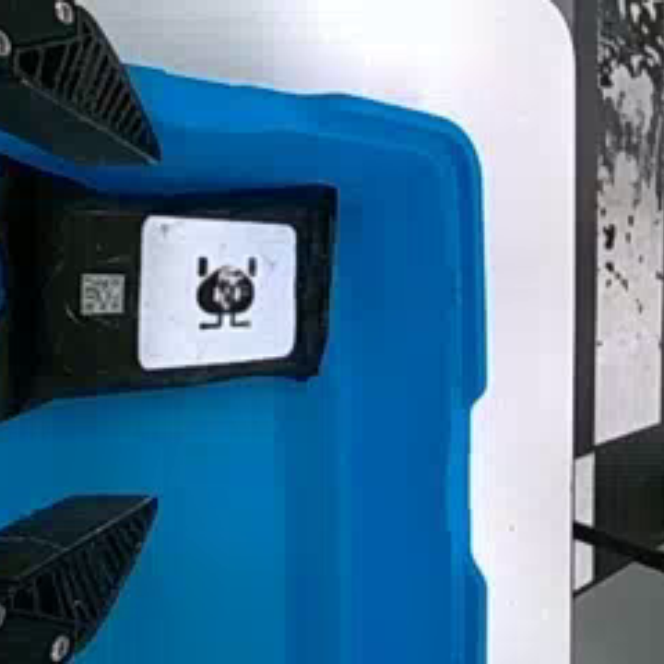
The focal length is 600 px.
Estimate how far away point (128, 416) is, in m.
0.250
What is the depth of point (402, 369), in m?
0.281
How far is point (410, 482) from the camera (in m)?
0.282
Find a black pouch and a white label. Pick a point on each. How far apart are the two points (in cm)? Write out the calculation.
Black pouch: pixel (167, 289), depth ≈ 22.0 cm
White label: pixel (217, 264), depth ≈ 23.1 cm
Gap in the image plane ≈ 1.9 cm
Depth gap = 23.1 - 22.0 = 1.1 cm
Straight-line distance = √(gap in the image plane² + depth gap²) = √(1.9² + 1.1²) = 2.2 cm
